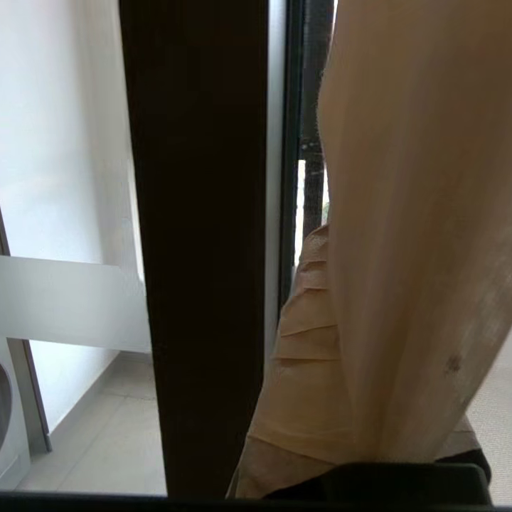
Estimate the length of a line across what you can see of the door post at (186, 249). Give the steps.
Actual size ≈ 8.1 cm
Edges: (143, 249), (264, 249)
Size in the image = 264 - 143 = 121 px
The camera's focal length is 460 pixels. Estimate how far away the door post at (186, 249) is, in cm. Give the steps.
Distance = focal length * actual size / size in the image = 460 * 8.1 / 121 = 30.8 cm
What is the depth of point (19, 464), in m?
1.49
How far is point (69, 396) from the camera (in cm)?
171.0
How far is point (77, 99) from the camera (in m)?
1.60
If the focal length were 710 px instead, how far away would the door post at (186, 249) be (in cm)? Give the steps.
Distance = focal length * actual size / size in the image = 710 * 8.1 / 121 = 47.5 cm
